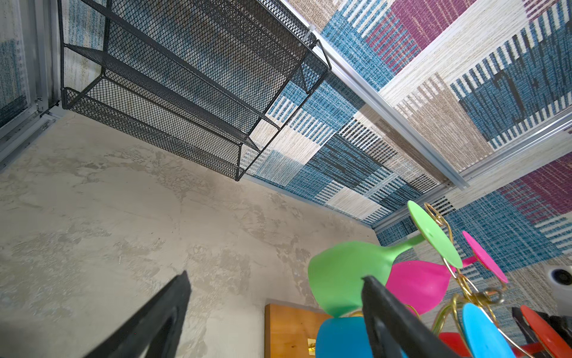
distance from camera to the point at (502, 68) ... 49.1 cm
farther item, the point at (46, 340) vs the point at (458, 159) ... the point at (458, 159)
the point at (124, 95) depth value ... 40.7 cm
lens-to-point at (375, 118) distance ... 57.4 cm
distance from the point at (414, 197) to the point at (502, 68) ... 51.7 cm
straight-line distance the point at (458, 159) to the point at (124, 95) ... 102.4 cm
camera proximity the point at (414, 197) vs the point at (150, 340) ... the point at (150, 340)
